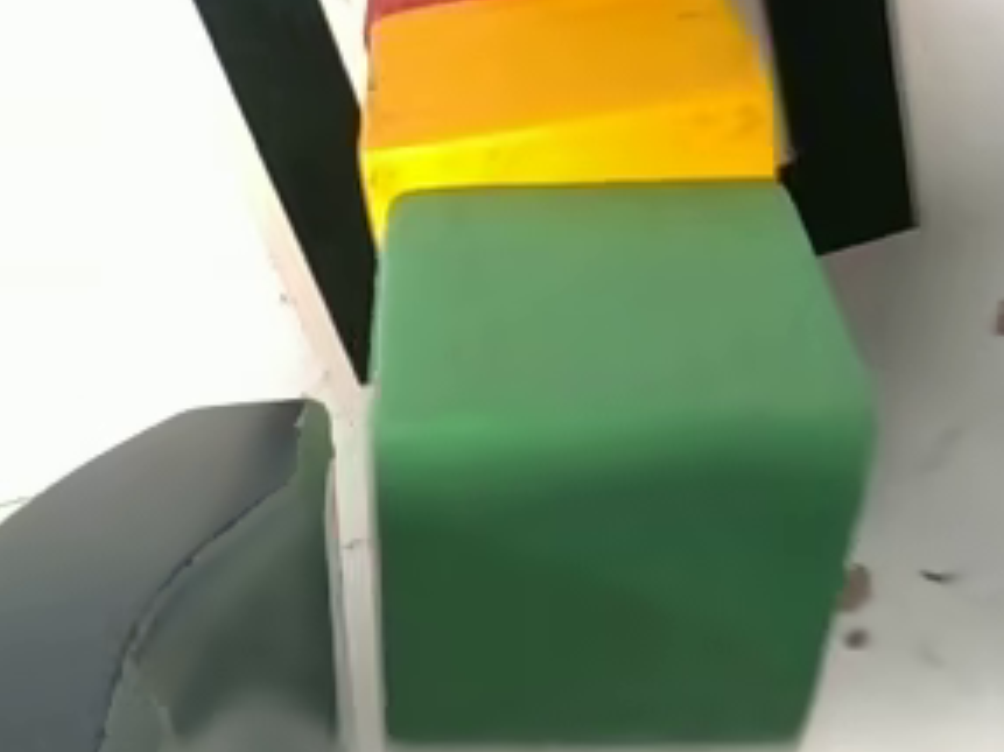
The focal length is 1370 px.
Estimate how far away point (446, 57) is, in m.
0.151
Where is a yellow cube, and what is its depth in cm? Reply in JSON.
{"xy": [624, 75], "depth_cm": 13.8}
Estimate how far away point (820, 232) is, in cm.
22.3
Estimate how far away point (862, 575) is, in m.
0.269
